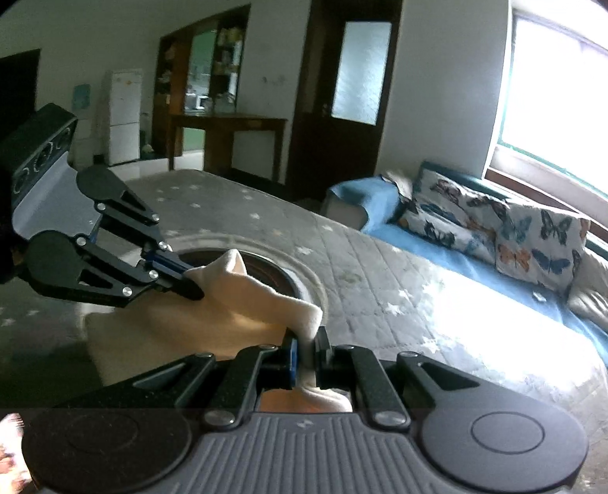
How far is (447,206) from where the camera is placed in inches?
60.97

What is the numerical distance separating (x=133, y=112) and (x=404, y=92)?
3.620 meters

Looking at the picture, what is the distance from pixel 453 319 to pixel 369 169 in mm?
1970

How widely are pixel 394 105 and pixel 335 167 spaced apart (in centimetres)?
82.8

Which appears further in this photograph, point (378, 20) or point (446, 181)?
point (378, 20)

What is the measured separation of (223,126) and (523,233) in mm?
2250

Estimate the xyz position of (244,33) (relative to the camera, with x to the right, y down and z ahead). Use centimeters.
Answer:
(-64.2, -231.8, 246.0)

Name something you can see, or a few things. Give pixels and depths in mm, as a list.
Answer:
- blue couch (440, 250): 1380 mm
- grey quilted bed (382, 274): 445 mm

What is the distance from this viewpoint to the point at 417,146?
1.849 m

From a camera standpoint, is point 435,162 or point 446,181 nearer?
point 446,181

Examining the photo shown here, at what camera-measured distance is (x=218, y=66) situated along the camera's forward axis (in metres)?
2.935

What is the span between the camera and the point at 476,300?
410mm

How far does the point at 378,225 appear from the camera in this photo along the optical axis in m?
1.491

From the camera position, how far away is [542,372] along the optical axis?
26.5 centimetres

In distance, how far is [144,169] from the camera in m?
3.358

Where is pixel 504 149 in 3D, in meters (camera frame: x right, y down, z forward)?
(1.646, -0.835, 1.879)

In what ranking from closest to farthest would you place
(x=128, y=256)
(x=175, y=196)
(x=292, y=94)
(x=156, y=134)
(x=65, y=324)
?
(x=65, y=324)
(x=128, y=256)
(x=175, y=196)
(x=292, y=94)
(x=156, y=134)

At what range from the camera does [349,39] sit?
2163mm
